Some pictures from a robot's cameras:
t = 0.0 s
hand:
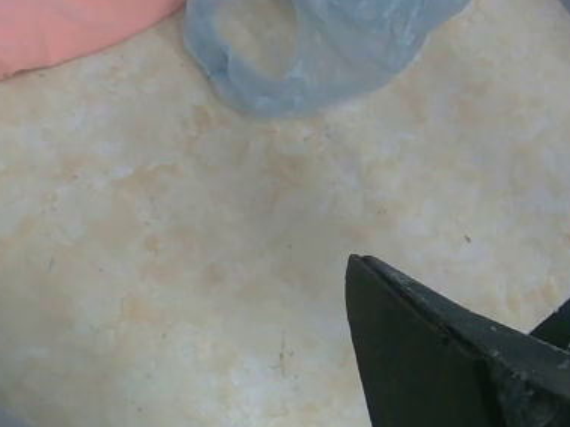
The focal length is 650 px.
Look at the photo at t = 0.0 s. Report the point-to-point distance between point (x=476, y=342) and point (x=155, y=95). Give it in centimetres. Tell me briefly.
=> About 42.1 cm, straight-line.
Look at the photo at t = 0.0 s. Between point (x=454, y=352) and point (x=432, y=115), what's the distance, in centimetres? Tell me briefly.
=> roughly 51.4 cm
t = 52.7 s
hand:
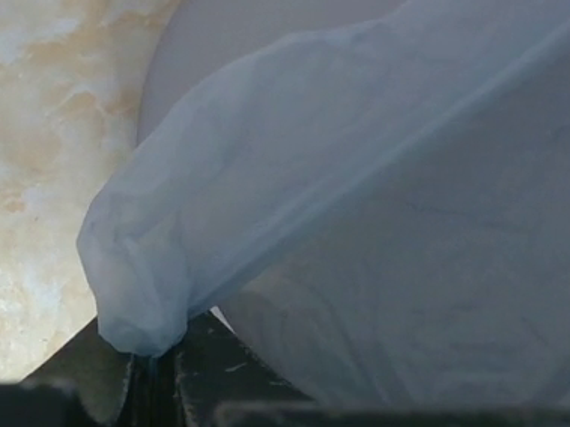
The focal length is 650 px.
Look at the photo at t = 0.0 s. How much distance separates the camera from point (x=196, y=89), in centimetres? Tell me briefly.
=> Depth: 50.6 cm.
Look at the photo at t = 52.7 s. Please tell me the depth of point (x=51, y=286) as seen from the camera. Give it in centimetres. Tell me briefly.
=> That's 24.1 cm.
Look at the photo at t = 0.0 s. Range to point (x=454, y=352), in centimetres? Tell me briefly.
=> 10.3 cm, roughly.
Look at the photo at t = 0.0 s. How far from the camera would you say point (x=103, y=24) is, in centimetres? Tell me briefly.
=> It's roughly 47.9 cm from the lens.
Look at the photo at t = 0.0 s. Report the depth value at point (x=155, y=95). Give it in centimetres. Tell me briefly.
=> Maybe 49.0 cm.
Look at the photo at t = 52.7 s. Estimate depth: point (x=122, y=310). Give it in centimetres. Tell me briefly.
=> It's roughly 10.5 cm from the lens.
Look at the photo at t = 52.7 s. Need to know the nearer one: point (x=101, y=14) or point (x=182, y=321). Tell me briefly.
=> The closer one is point (x=182, y=321).
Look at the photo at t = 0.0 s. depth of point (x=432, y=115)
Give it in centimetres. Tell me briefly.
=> Approximately 59.6 cm.
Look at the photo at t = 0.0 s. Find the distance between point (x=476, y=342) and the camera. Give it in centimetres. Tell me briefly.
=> It's roughly 10.4 cm from the lens.
